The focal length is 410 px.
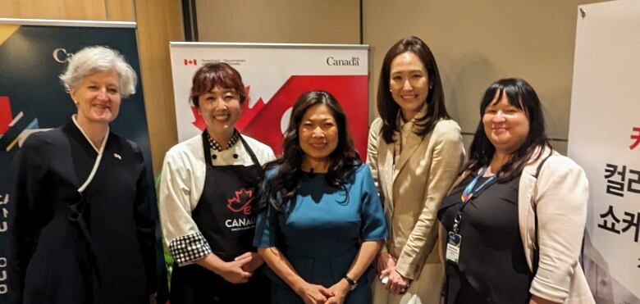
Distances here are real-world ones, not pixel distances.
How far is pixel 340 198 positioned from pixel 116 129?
46.9 inches

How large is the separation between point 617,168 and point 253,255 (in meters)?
1.48

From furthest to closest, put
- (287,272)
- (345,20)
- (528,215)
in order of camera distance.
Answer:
(345,20) → (287,272) → (528,215)

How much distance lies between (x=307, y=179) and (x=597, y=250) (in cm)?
117

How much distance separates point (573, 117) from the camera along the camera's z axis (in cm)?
165

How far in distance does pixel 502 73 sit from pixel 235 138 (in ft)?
4.71

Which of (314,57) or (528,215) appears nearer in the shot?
(528,215)

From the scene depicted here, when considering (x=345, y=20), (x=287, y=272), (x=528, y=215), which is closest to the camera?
(x=528, y=215)

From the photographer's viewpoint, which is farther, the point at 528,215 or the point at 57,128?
the point at 57,128

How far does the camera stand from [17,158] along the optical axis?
1686mm

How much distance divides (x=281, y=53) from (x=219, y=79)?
0.99 meters

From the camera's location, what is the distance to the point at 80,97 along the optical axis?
5.69ft

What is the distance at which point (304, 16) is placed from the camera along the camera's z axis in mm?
3225

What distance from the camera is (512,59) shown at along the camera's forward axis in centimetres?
213

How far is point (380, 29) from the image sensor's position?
3.07 m

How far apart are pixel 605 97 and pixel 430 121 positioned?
65 cm

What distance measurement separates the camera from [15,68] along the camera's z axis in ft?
6.13

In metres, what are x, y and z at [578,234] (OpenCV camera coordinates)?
(0.85, 0.27, 1.36)

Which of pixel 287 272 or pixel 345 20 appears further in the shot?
pixel 345 20

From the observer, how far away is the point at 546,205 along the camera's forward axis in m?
1.39

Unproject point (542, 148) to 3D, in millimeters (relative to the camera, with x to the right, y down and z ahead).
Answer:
(799, -12, 1483)

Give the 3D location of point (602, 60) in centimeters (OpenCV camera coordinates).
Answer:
(105, -34, 153)

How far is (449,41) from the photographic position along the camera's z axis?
2492mm
